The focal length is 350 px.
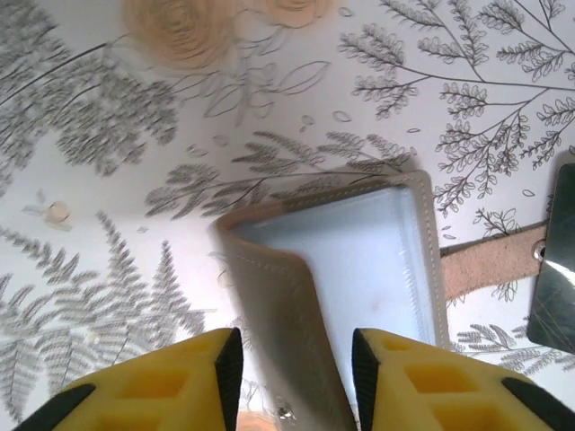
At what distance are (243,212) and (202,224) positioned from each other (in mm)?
18

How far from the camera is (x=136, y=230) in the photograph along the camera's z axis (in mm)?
143

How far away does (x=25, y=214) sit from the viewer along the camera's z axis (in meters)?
0.140

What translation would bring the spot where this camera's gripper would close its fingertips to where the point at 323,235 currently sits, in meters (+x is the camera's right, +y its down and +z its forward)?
(0.012, -0.026, 0.051)

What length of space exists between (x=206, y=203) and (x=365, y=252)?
2.71 inches

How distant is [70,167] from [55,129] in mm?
15

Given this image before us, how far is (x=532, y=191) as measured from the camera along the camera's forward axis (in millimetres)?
148

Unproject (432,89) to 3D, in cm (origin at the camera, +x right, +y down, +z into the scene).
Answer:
(5.5, -4.9, 13.5)

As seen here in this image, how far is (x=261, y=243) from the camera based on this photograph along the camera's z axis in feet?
0.468

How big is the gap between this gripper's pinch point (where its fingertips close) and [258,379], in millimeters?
85

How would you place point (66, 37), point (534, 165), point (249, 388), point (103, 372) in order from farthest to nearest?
point (249, 388)
point (534, 165)
point (66, 37)
point (103, 372)

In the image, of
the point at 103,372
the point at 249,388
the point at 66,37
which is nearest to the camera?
the point at 103,372

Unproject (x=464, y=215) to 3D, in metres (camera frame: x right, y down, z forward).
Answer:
(0.075, 0.000, 0.149)

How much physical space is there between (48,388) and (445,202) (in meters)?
0.197

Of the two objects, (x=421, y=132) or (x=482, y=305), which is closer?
(x=421, y=132)

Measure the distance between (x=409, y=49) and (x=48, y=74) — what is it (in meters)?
0.134

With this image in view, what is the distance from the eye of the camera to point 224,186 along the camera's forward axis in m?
0.141

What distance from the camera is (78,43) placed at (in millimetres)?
125

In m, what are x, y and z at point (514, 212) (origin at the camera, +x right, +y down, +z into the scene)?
(0.097, -0.002, 0.150)

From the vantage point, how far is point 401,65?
0.132 meters

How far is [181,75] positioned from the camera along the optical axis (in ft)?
0.424

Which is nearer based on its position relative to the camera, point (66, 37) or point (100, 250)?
point (66, 37)

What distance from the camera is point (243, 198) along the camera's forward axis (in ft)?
0.467

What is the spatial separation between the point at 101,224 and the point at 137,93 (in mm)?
54

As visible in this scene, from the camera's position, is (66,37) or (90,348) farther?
(90,348)

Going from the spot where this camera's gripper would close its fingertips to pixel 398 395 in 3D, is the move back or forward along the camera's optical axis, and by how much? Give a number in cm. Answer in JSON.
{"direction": "back", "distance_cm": 3.6}

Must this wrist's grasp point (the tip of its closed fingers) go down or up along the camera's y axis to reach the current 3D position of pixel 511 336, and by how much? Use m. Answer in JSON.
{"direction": "down", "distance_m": 0.023}
